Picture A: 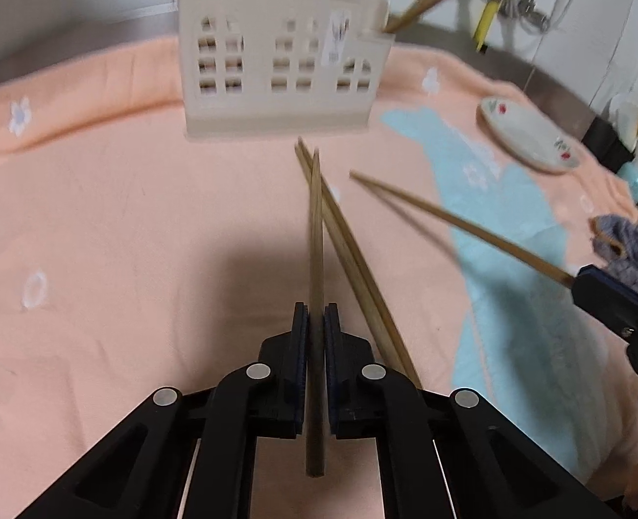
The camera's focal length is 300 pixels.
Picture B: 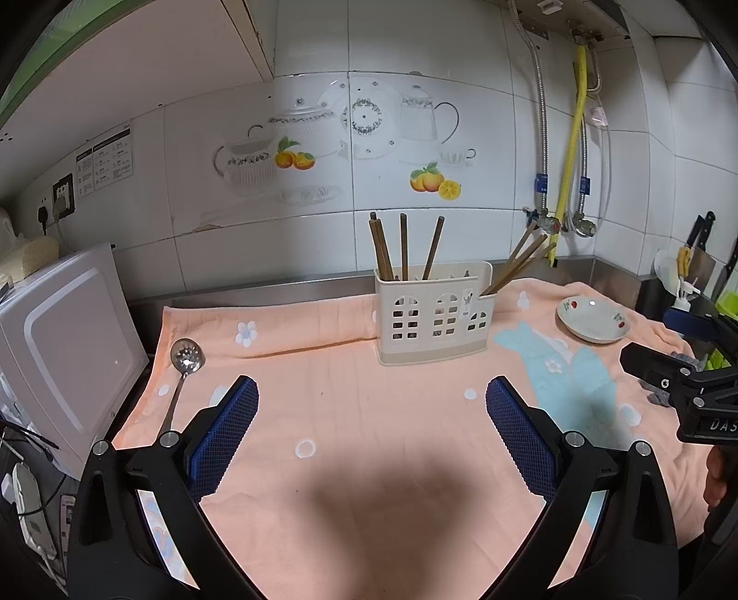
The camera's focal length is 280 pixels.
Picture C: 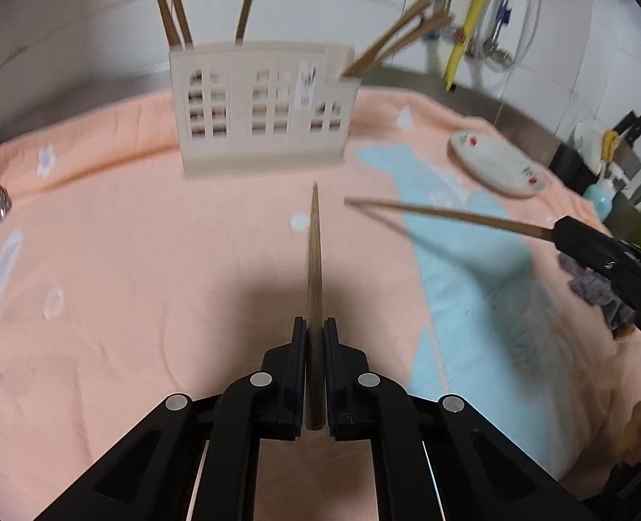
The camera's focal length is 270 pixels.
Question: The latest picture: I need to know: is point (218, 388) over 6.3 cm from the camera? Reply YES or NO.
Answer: YES

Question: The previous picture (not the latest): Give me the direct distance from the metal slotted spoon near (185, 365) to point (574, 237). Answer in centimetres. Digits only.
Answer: 89.5

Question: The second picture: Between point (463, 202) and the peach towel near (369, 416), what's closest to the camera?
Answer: peach towel near (369, 416)

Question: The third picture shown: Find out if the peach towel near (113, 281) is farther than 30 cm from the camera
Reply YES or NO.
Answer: NO

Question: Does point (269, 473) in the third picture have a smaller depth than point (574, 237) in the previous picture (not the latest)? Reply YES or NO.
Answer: YES

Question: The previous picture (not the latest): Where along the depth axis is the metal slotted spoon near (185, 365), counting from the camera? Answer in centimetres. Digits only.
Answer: 40.8

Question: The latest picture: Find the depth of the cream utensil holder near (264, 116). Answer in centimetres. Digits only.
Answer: 23.6

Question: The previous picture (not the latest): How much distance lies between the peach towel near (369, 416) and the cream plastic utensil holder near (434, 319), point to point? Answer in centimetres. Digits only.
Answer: 16.8

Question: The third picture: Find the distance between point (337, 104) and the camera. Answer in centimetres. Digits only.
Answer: 25.2

